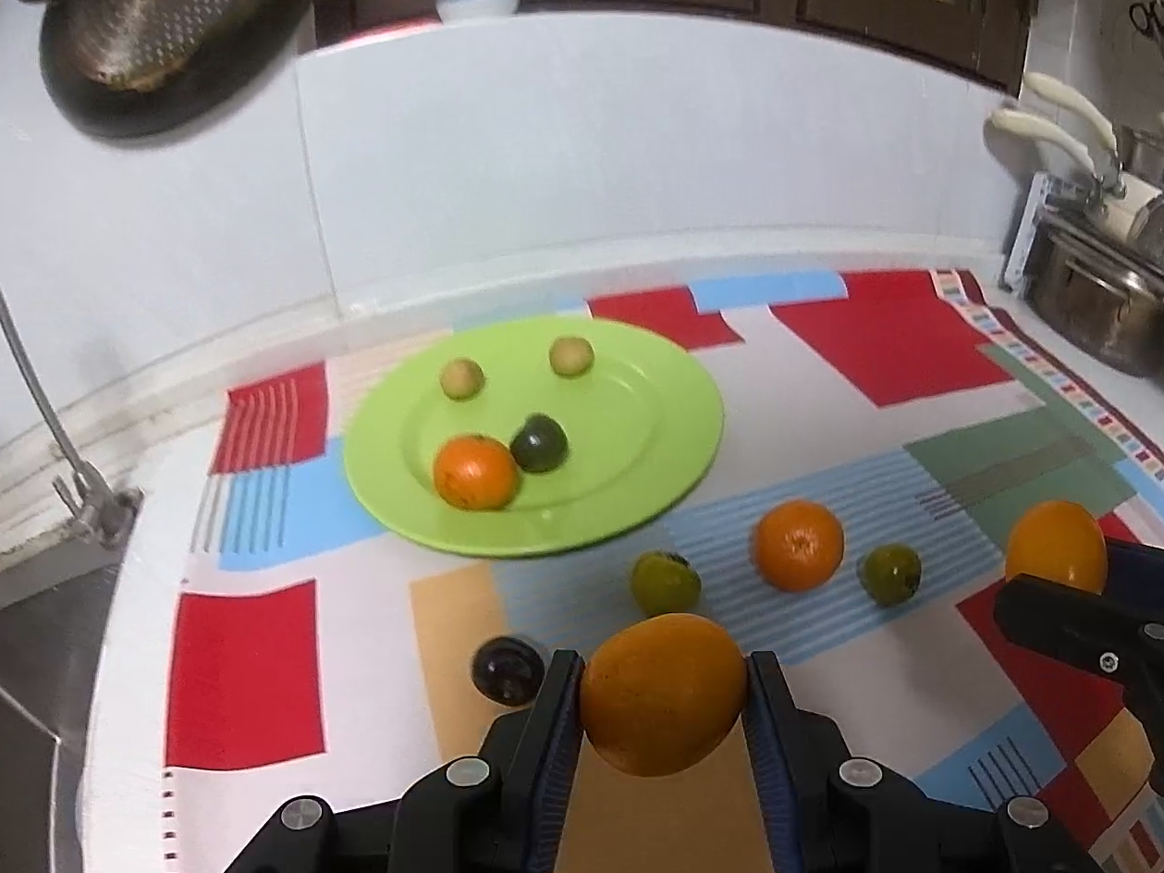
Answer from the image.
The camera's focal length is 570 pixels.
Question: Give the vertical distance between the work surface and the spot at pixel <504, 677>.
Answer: 1.9cm

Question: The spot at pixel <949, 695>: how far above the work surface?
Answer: 0.0cm

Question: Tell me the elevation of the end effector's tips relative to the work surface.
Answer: 8.5cm

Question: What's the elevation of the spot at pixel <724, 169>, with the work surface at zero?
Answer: 11.3cm

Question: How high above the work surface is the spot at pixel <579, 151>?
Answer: 13.2cm

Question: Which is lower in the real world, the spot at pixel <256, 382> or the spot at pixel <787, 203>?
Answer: The spot at pixel <256, 382>

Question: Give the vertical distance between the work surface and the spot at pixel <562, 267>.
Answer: 4.2cm

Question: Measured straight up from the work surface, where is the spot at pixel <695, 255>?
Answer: 4.1cm

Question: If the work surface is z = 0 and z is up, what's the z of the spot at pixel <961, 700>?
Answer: 0.0cm

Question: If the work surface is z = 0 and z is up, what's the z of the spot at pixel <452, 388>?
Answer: 1.6cm

